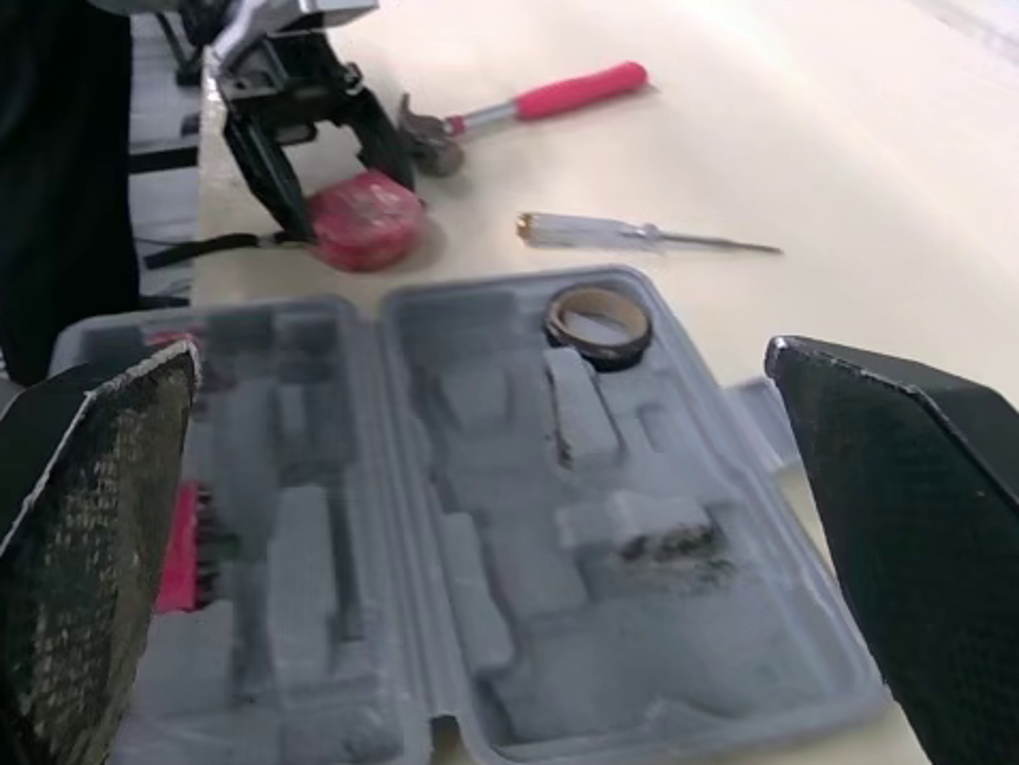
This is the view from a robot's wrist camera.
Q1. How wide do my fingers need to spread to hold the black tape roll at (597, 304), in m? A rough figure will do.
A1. 0.04 m.

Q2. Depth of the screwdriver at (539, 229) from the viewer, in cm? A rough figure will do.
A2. 41 cm.

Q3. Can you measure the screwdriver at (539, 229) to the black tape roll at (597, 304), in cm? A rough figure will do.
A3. 7 cm.

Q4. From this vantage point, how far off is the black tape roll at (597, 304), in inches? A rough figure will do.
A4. 14 in.

